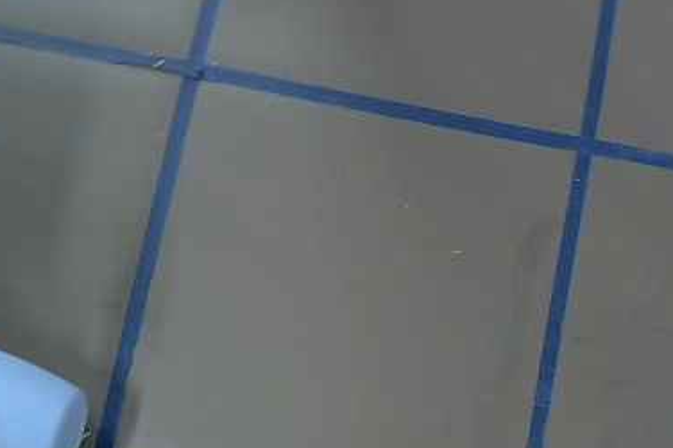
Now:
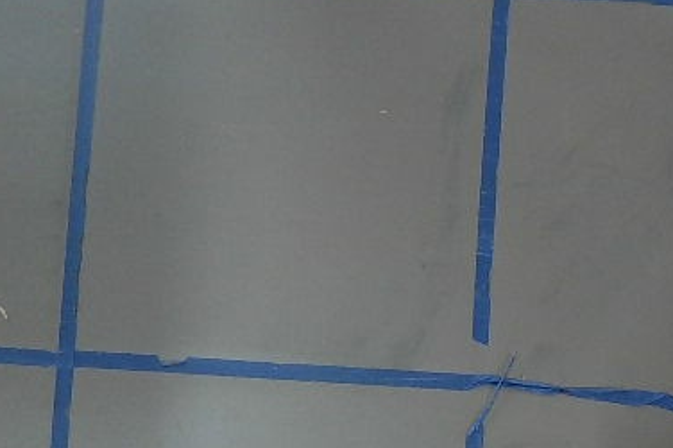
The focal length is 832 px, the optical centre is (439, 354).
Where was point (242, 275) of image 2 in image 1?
[295, 398]
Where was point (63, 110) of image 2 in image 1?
[134, 211]
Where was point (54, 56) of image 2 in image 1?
[133, 157]
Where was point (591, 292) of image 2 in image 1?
out of view
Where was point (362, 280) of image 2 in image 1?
[416, 417]
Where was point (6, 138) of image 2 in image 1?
[71, 233]
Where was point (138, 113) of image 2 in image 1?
[211, 224]
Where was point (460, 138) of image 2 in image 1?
[529, 287]
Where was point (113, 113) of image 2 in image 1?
[185, 221]
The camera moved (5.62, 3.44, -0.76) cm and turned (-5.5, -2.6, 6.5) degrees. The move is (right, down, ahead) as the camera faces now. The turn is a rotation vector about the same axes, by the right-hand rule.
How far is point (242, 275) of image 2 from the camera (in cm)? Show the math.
Same point in image 1: (295, 398)
Lens distortion: small
Corrected for the turn = (295, 398) rotated by (5.5, 2.6, -6.5) degrees = (335, 332)
Disparity in x = 335 − 242 = 93 px
Pixels from centre = 335 − 439 = -104 px
Depth = (focal length × move right − pixels from centre × move ahead) ÷ disparity = (832 × 5.62 − (-104) × (-0.76)) ÷ 93 = (4675.84 − 79.04) ÷ 93 = 4596.8 ÷ 93 = 49.4 cm
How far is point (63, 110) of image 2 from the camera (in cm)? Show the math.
Same point in image 1: (134, 211)
Lens distortion: small
Corrected for the turn = (134, 211) rotated by (5.5, 2.6, -6.5) degrees = (152, 164)
Disparity in x = 152 − 63 = 89 px
Pixels from centre = 152 − 439 = -287 px
Depth = (focal length × move right − pixels from centre × move ahead) ÷ disparity = (832 × 5.62 − (-287) × (-0.76)) ÷ 89 = (4675.84 − 218.12) ÷ 89 = 4457.72 ÷ 89 = 50.1 cm
